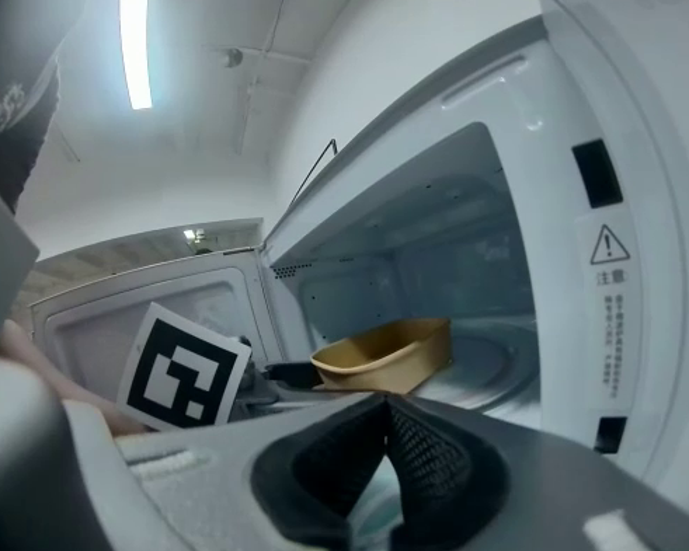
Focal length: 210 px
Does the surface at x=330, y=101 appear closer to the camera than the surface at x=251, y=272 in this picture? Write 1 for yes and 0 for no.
0
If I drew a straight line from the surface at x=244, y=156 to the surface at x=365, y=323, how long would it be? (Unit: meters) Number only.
3.22
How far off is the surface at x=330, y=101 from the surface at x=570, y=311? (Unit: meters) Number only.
1.80
